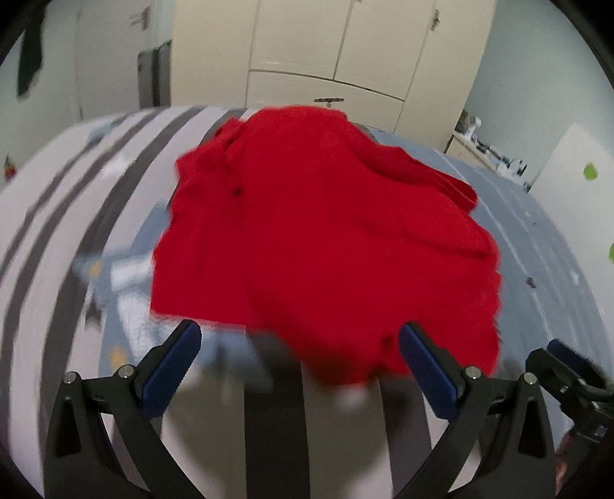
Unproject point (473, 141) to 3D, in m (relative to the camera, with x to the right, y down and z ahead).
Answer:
(0.935, -0.592, 0.913)

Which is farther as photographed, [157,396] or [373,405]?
[373,405]

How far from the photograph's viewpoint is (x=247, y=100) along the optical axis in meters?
0.93

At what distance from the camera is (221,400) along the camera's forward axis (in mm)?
119

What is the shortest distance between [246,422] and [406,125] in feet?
4.43

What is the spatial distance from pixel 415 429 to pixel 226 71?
1234 millimetres

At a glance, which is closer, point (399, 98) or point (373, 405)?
point (373, 405)

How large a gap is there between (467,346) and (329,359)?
0.12 meters

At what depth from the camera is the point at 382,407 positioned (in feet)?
0.42

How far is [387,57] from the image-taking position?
2.510 feet

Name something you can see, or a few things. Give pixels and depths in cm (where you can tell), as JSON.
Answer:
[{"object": "cream wardrobe", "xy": [334, 54], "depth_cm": 77.2}, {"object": "red garment", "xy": [322, 238]}, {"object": "bed", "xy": [58, 215]}]

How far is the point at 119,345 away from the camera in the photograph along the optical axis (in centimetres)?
12.1

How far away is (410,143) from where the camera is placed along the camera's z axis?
511mm

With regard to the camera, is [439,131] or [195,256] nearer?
[195,256]

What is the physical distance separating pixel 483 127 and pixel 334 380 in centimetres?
178.3

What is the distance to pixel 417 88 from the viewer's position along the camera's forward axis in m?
0.88

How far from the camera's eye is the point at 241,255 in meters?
0.18

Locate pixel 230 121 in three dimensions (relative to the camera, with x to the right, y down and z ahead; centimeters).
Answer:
(-10.4, -19.0, 29.6)
